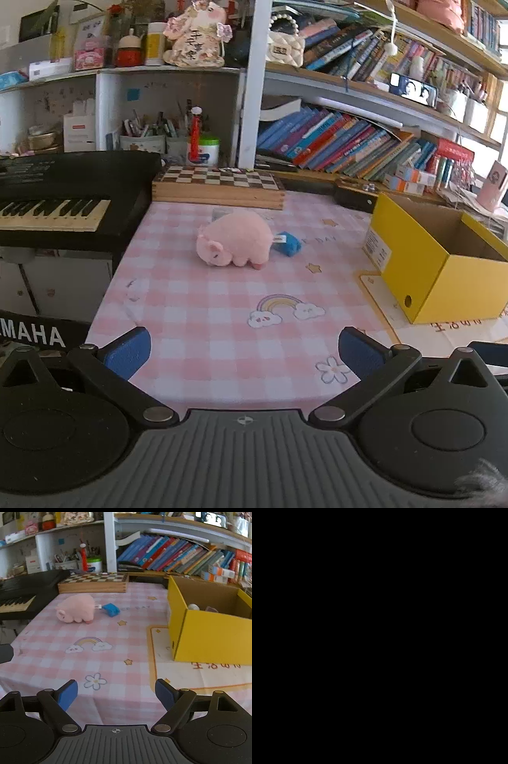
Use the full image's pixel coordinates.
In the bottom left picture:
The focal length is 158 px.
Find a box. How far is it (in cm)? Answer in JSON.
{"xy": [220, 635], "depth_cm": 23.7}
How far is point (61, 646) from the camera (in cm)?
34.1
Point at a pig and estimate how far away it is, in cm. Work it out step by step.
Position in the image: (76, 611)
Edges: (75, 622), (76, 594)
Apparent size = √((76 - 75)² + (622 - 594)²) = 28 px
Actual size ≈ 7.3 cm
Depth = focal length · actual size / apparent size = 158 · 7.3 / 28 = 41.2 cm
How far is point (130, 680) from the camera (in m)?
0.267
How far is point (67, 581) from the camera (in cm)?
59.5
